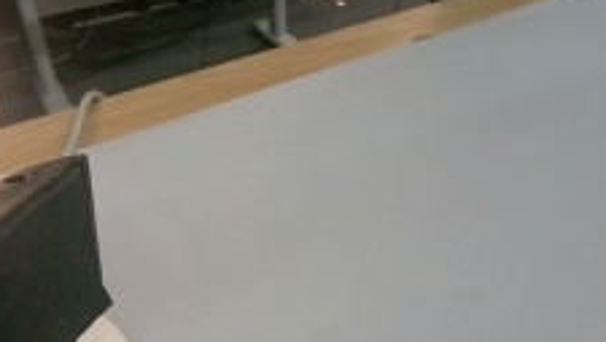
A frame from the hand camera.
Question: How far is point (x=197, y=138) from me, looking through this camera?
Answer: Its depth is about 40.6 centimetres.

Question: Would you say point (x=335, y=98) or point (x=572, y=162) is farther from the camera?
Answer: Point (x=335, y=98), by depth.

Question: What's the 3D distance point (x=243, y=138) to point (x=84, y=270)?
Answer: About 32.1 centimetres, straight-line.

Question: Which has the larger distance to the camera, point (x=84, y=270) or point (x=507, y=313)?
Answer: Looks like point (x=507, y=313).

